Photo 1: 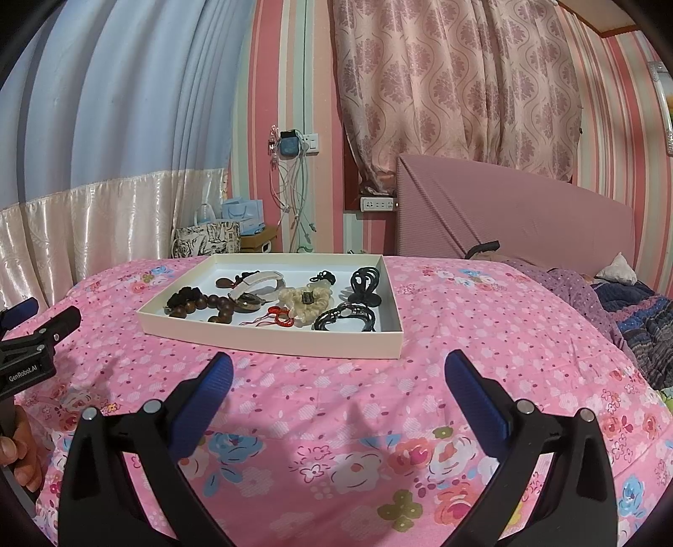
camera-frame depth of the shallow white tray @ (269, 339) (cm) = 24.8
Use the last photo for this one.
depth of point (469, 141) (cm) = 96.7
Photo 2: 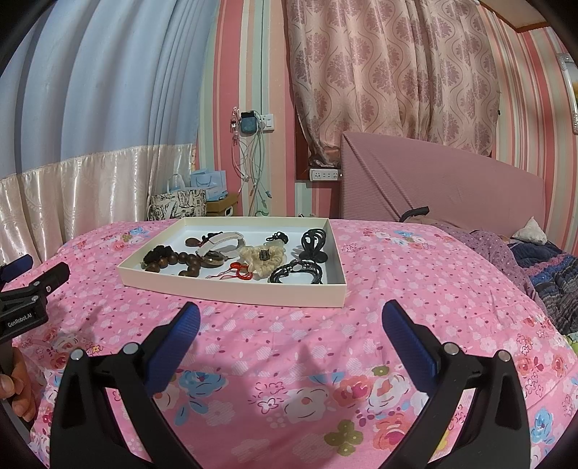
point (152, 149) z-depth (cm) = 66.0
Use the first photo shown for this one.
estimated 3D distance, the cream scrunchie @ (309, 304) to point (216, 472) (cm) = 22.3
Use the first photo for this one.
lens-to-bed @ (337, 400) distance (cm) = 19.9
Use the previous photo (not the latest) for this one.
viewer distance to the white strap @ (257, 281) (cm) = 35.6
